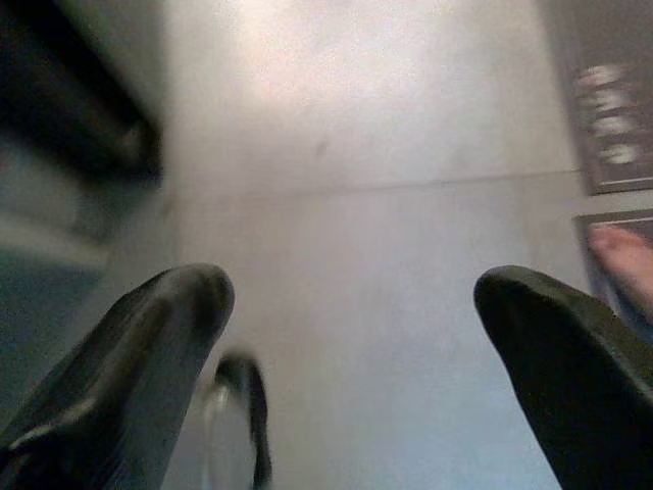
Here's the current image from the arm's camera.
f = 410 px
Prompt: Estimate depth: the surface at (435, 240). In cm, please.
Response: 67.7 centimeters

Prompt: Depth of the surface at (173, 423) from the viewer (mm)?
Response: 75 millimeters

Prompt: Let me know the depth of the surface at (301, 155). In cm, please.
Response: 69.6 centimeters

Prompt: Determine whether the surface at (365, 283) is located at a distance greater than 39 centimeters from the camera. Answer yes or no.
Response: Yes

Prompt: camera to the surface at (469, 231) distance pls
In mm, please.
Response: 682 millimeters

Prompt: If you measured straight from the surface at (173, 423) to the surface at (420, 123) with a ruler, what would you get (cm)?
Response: 71.3 centimeters

